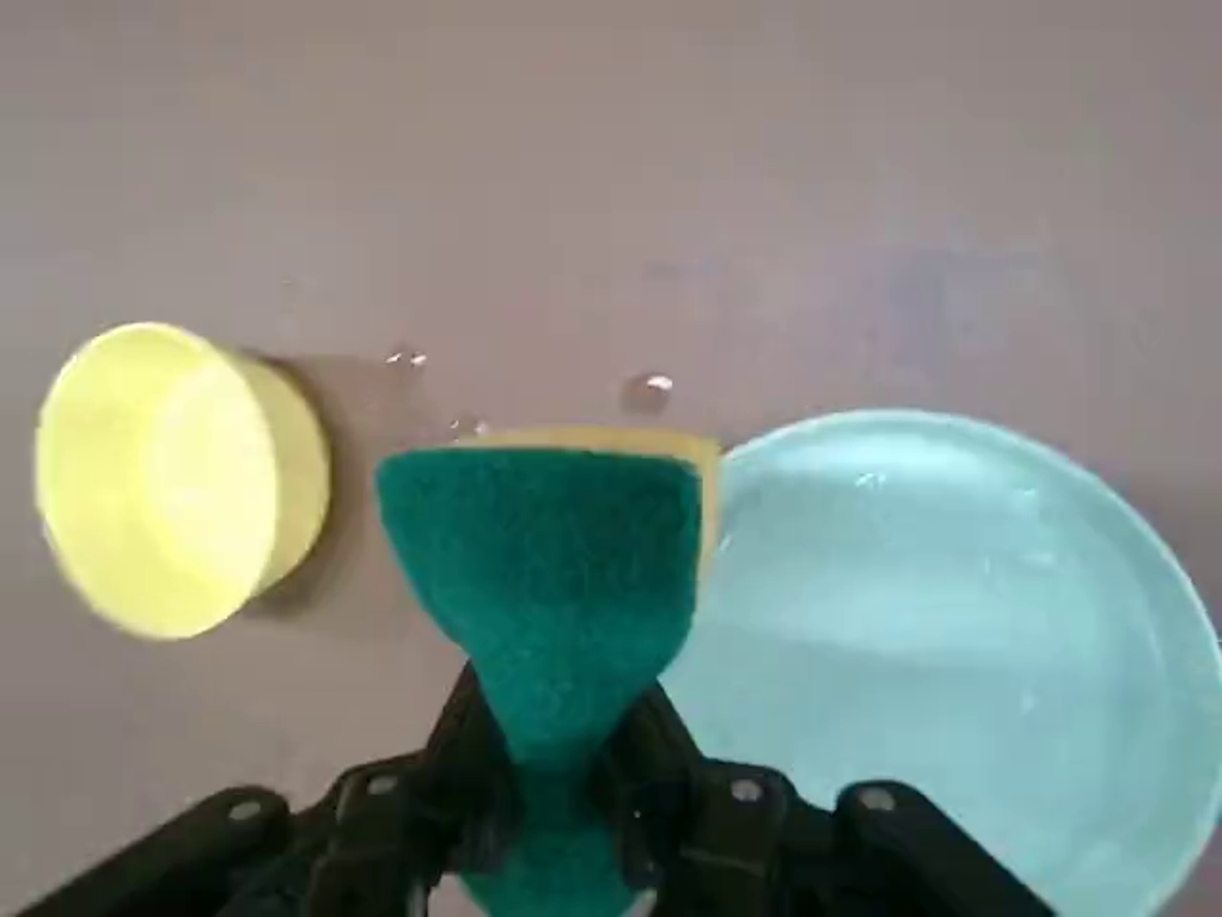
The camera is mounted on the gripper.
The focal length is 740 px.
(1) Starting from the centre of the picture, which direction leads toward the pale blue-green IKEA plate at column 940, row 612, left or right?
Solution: Right
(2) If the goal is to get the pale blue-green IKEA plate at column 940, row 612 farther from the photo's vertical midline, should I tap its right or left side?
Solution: Left
